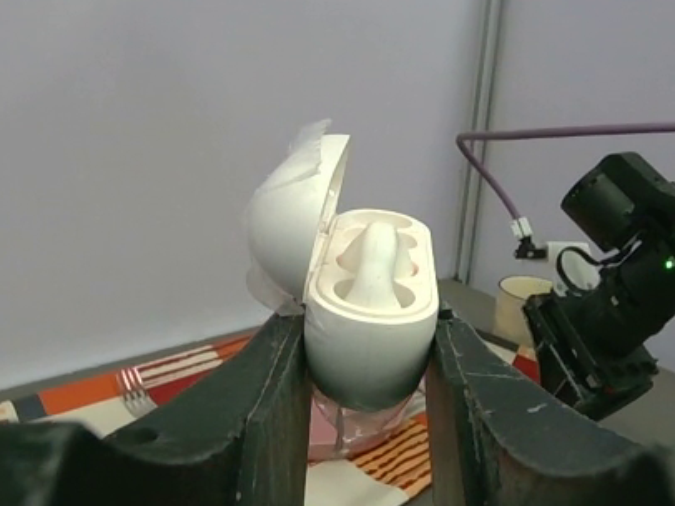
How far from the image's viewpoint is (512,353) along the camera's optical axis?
756mm

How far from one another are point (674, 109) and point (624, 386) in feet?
1.469

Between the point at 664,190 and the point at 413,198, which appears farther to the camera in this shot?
the point at 413,198

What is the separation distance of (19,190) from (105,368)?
0.690 ft

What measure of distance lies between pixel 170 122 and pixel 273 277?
650mm

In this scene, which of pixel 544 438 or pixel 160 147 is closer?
pixel 544 438

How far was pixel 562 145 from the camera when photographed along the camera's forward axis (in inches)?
36.51

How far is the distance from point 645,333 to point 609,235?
0.263ft

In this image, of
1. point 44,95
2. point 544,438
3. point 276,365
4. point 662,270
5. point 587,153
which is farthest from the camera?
point 587,153

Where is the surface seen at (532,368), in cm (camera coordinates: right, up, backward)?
(21.8, -12.9, -72.1)

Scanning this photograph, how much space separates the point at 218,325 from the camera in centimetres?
84.3

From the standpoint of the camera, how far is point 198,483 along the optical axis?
0.051m

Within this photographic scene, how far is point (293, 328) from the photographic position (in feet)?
0.405

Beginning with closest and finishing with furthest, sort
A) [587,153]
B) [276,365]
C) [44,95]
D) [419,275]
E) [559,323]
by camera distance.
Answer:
[276,365] → [419,275] → [559,323] → [44,95] → [587,153]

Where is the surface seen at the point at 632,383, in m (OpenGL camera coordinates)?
(0.237, -0.105, -0.515)

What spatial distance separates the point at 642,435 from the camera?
0.644 meters

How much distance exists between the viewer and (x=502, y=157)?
1.020 m

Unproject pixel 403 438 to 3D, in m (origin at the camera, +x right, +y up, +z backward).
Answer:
(0.062, -0.173, -0.610)

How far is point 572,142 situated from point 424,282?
86.7 cm

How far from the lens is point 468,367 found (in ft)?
0.330

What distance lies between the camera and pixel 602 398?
0.518 metres

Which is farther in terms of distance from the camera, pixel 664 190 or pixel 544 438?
pixel 664 190
